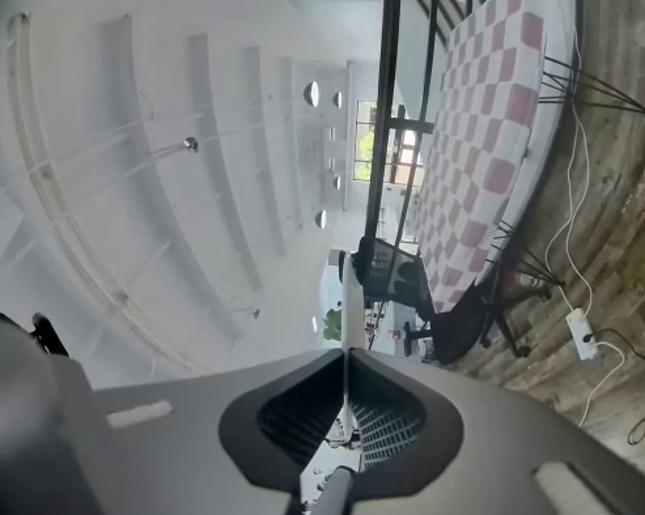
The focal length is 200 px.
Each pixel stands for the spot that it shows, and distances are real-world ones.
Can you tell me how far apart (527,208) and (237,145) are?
4.708 m

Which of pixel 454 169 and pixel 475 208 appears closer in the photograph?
pixel 475 208

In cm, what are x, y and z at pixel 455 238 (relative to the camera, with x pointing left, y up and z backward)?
(-44.5, 6.5, -57.4)

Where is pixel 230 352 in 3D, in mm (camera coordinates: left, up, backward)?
(2088, -2098, -4091)

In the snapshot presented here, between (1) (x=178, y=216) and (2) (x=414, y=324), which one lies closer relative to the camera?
(2) (x=414, y=324)

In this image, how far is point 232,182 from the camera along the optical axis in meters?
3.886

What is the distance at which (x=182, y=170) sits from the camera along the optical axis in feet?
9.033

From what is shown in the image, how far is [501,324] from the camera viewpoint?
0.954 metres

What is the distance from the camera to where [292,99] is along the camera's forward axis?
4609 mm

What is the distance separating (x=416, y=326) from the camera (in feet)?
4.444

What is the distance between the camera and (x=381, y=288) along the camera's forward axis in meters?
1.472

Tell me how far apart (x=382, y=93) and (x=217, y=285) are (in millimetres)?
4138

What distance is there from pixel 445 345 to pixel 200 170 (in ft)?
13.604

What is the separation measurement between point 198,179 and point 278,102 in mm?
2953

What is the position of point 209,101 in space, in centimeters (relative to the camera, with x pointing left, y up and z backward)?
(204.4, 268.8, -276.3)

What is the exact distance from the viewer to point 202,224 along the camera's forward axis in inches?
132.07

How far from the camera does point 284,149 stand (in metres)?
5.107

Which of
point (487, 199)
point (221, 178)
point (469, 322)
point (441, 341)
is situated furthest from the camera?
point (221, 178)

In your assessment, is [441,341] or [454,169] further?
[441,341]

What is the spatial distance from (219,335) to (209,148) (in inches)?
142.24

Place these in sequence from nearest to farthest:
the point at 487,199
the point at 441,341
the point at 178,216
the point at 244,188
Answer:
the point at 487,199 → the point at 441,341 → the point at 178,216 → the point at 244,188

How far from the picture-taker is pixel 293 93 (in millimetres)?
4477

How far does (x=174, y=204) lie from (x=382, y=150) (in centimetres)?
315.3
